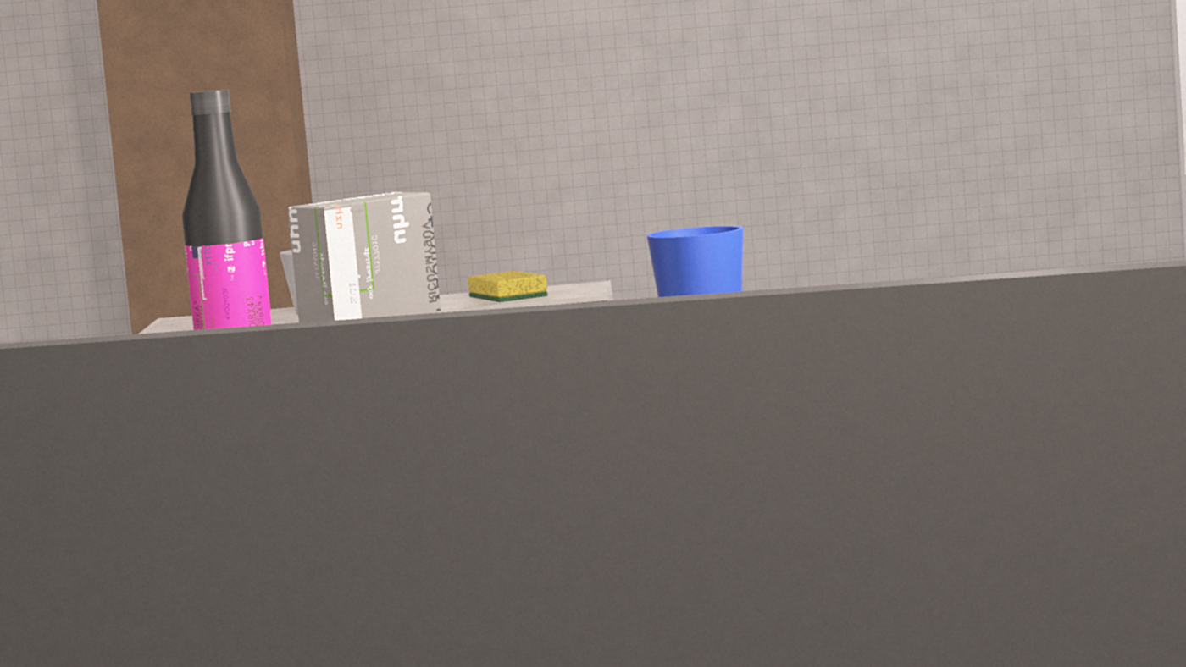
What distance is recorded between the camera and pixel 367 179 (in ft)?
15.321

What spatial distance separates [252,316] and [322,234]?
51.2cm

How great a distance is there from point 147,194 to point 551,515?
292.0 centimetres

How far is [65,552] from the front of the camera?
3.854 ft

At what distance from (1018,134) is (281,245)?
4.585 ft

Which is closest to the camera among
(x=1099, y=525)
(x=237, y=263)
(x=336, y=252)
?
(x=1099, y=525)

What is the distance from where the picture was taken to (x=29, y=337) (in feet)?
15.415

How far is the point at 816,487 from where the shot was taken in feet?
3.725

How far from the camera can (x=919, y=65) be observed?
465.4cm

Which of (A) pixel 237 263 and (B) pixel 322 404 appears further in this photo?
(A) pixel 237 263

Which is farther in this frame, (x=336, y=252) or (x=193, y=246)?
(x=193, y=246)

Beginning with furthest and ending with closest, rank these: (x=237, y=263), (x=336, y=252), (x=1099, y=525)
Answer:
(x=237, y=263)
(x=336, y=252)
(x=1099, y=525)

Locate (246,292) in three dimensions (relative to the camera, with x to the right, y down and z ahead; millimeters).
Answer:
(-264, -31, 2062)

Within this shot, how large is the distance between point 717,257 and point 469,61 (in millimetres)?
2768

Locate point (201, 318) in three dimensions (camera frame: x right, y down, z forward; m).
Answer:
(-0.299, -0.011, 2.067)

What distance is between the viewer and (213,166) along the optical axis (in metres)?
2.058

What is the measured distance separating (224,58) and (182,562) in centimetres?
284.3

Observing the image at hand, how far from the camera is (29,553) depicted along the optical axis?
1176 millimetres

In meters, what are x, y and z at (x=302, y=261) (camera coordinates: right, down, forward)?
(-0.170, -0.042, 1.586)

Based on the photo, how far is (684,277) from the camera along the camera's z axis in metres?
1.928

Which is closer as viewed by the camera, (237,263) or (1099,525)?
(1099,525)

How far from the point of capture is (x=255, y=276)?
81.39 inches

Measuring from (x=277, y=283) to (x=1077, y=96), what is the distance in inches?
59.30
